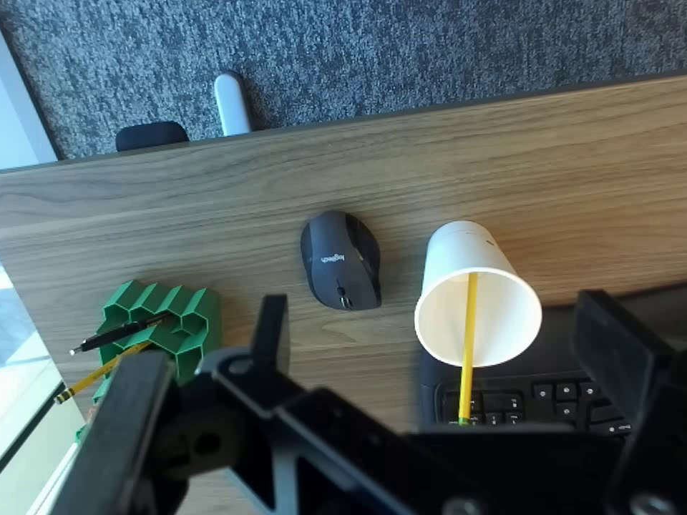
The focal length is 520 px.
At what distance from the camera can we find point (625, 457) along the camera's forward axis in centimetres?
8.1

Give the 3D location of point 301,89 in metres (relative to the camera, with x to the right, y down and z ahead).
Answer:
(-0.095, -0.381, 1.189)

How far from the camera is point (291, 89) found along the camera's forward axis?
1191 millimetres

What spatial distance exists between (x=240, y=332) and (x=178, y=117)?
34.03 inches

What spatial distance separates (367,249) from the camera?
0.464 metres

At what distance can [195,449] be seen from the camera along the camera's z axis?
11.1 cm

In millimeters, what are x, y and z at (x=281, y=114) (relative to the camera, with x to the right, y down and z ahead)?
(-145, -334, 1226)

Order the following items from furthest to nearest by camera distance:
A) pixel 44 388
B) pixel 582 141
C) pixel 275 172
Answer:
1. pixel 44 388
2. pixel 275 172
3. pixel 582 141

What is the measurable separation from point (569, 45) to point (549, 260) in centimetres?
80.1

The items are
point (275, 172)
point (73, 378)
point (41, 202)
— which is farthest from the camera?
point (73, 378)

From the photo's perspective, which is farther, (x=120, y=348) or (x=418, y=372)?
(x=418, y=372)

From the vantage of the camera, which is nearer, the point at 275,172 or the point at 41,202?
the point at 275,172

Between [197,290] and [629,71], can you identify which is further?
[629,71]

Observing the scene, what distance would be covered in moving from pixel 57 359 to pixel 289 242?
32.2cm

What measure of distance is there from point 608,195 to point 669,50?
855 millimetres

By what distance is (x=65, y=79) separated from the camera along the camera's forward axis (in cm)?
123.3

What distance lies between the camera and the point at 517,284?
15.00 inches

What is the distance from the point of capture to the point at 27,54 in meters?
1.206

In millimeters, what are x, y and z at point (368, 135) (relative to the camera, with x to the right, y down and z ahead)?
(21, -103, 443)

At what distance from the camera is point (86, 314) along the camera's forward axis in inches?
22.20

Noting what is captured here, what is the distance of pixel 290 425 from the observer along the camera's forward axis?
0.089 m

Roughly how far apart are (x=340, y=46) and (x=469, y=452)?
45.31 inches

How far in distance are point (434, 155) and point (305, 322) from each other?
214mm
